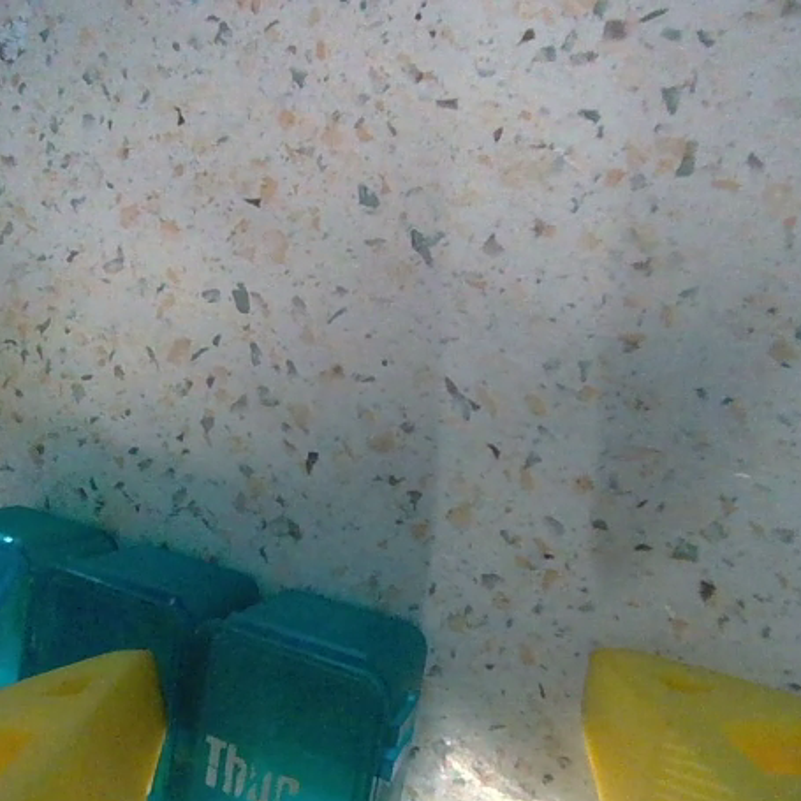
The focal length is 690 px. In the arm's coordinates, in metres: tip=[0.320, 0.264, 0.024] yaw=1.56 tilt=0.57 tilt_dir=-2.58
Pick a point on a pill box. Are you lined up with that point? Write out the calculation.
Pill box: at (298, 722)
Going straight down, the gripper lands at: (371, 685)
Error right in the picture ~ -0.008 m
Error up in the picture ~ -0.003 m
Picture right, in the arm's axes = (cos(yaw), sin(yaw)) = (cos(1.56), sin(1.56)) = (0.011, 1.000)
Picture up, in the arm's axes = (-sin(yaw), cos(yaw)) = (-1.000, 0.011)
Move = error right * picture right + error up * picture up = -0.008 * (0.011, 1.000) + (-0.003) * (-1.000, 0.011) = (0.003, -0.008) m
Target = tip + move = (0.320, 0.264) + (0.003, -0.008) = (0.323, 0.256) m
Length of the move = sqrt(0.003**2 + (-0.008)**2) = 0.009 m
Lined up (within 0.02 m)? 0.009 < 0.02, so yes
